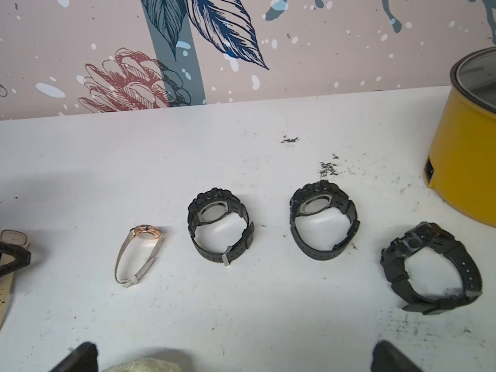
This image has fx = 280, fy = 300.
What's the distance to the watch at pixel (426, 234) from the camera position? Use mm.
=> ~245mm.
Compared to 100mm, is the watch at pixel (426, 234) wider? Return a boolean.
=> False
